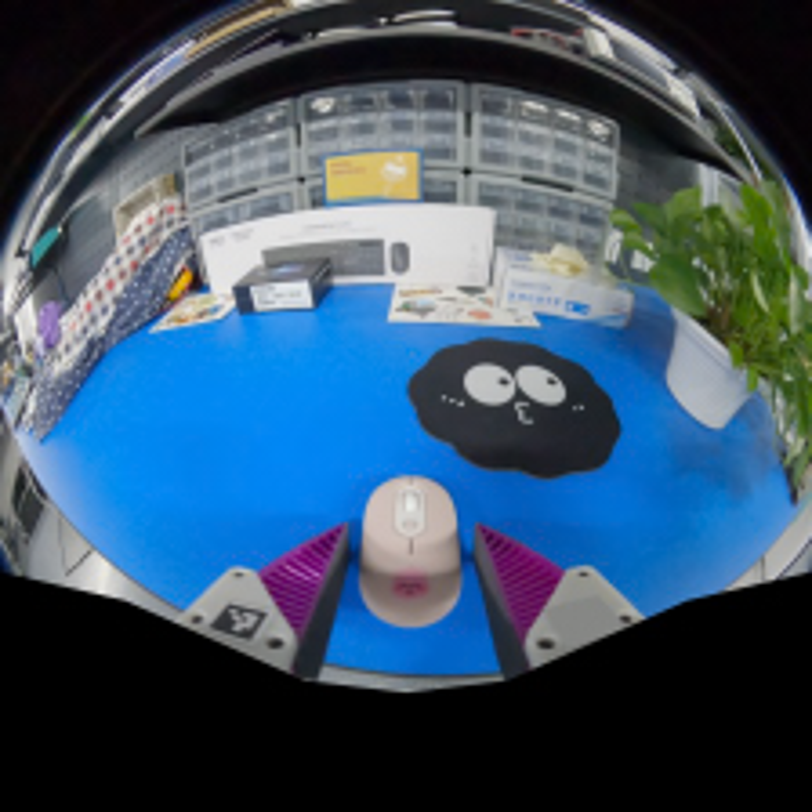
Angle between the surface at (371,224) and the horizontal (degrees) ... 88
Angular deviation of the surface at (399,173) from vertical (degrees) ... 0
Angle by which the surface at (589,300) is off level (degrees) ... 89
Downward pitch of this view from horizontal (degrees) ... 43
